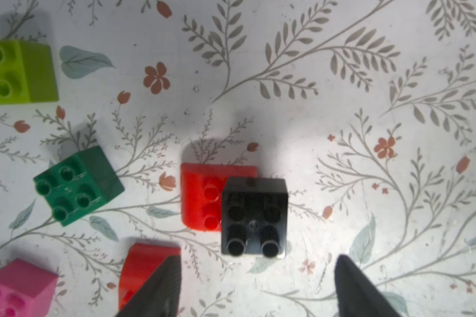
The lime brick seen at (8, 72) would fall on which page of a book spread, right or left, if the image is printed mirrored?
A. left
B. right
B
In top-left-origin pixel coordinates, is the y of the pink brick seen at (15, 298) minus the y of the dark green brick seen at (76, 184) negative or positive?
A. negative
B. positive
B
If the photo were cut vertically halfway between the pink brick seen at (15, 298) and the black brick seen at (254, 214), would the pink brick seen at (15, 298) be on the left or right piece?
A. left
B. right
A
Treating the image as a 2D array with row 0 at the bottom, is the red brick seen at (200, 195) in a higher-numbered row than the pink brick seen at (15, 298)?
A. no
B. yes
B
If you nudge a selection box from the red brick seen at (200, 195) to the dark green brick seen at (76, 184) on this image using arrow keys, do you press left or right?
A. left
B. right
A
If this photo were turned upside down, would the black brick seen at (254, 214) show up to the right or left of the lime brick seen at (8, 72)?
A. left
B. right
A
